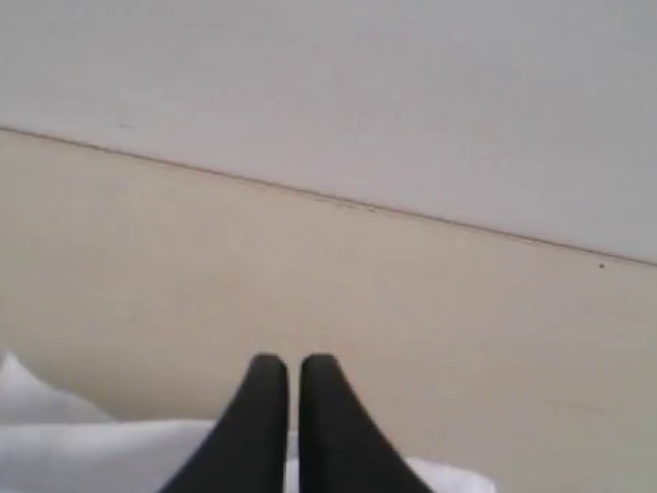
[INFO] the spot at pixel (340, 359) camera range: 0.207 metres
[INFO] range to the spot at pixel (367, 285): 0.217 metres
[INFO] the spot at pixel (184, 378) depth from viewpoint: 0.196 metres
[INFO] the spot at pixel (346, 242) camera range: 0.220 metres
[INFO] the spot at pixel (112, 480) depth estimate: 0.176 metres
